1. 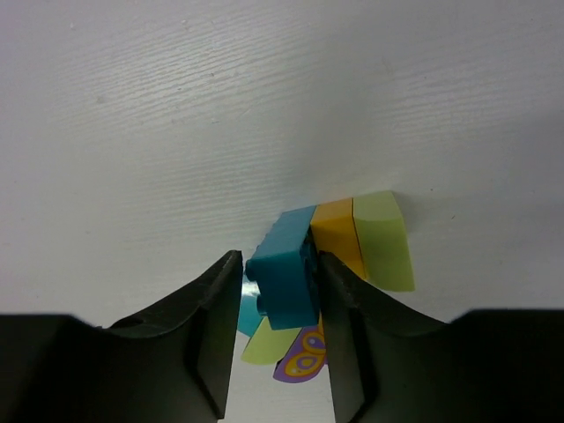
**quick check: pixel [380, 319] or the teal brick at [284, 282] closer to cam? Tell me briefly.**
Looks like pixel [380, 319].

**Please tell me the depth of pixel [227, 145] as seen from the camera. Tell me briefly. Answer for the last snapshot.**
Estimated at 185 millimetres.

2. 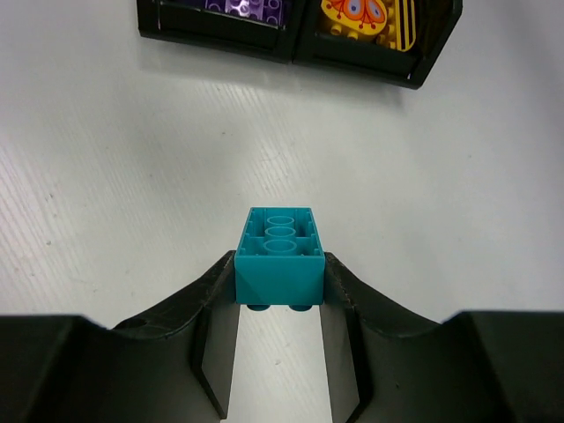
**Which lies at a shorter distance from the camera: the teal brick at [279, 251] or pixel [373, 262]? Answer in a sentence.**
The teal brick at [279, 251] is nearer.

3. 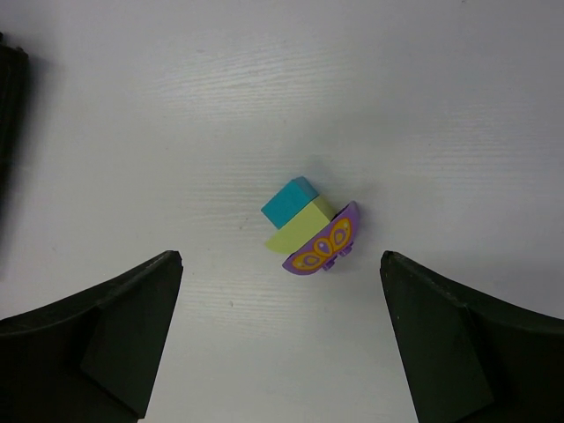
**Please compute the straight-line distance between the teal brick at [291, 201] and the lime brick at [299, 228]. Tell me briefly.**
About 19 millimetres, straight-line.

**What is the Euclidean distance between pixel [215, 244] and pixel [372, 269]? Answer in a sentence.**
It comes to 128 millimetres.

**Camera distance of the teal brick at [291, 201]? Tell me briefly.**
Somewhere near 233 millimetres.

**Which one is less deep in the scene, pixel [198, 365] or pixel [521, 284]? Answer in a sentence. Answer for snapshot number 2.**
That would be pixel [198, 365].

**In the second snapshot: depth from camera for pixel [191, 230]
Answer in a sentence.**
The depth is 279 millimetres.

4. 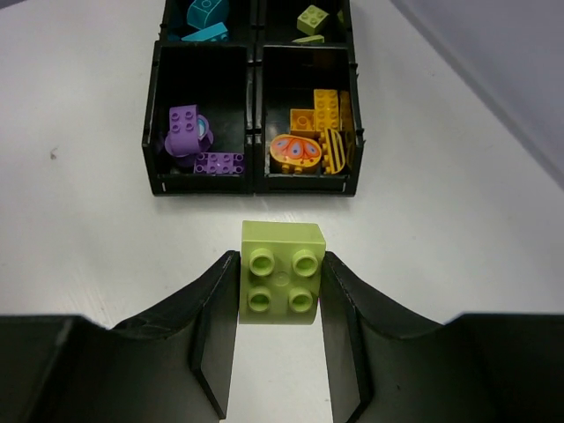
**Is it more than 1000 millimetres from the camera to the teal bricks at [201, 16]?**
no

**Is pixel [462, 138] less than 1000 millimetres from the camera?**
yes

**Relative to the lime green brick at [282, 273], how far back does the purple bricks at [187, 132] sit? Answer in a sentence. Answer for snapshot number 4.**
It's 269 millimetres deeper.

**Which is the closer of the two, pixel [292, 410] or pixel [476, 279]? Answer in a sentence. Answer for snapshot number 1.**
Pixel [476, 279] is in front.

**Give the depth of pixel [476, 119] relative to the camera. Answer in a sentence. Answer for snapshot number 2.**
I'd estimate 353 millimetres.

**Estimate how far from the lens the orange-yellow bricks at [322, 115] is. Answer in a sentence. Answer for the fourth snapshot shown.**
That's 450 millimetres.

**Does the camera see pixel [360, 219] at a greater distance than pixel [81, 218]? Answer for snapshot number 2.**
yes

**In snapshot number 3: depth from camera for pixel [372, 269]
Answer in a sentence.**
It's 257 millimetres away.

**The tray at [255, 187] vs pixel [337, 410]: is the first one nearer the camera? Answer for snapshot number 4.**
no

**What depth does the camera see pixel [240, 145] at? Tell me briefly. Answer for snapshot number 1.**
Roughly 184 millimetres.

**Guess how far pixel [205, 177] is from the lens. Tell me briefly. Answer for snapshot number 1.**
192 millimetres.

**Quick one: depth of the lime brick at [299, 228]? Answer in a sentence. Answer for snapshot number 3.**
It's 234 millimetres away.

